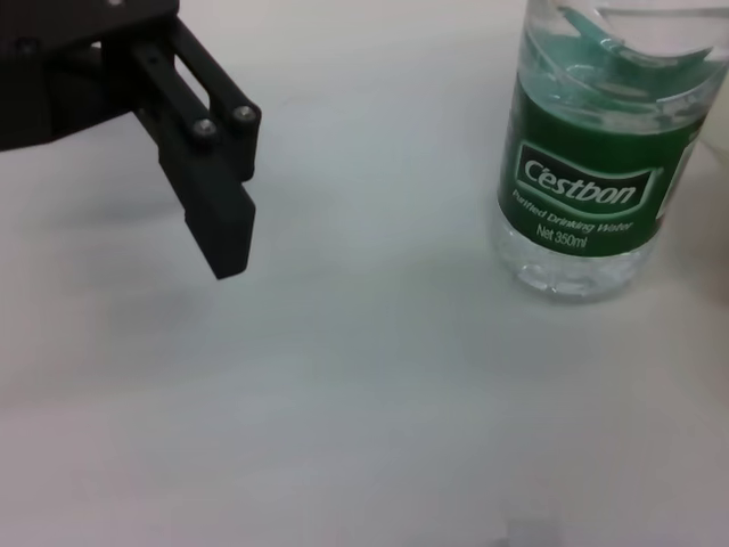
A string stretched from point <653, 443> to point <653, 133> would measure 9.8 cm.
Relative to the camera, point <377, 206> sits at a depth of 29.6 cm.
Relative to the camera, point <224, 503> sits at a depth of 21.4 cm.
From where the picture was taken, point <328, 455> is about 22.3 cm away.
As the crow flies, point <13, 356> to point <330, 318> is 11.4 cm.
Relative to point <653, 133>, point <330, 318> is further back by 6.0 cm.
The range from the camera to point <13, 356> is 25.0 cm.
A string stretched from point <377, 206> to point <224, 503> would measure 13.7 cm.
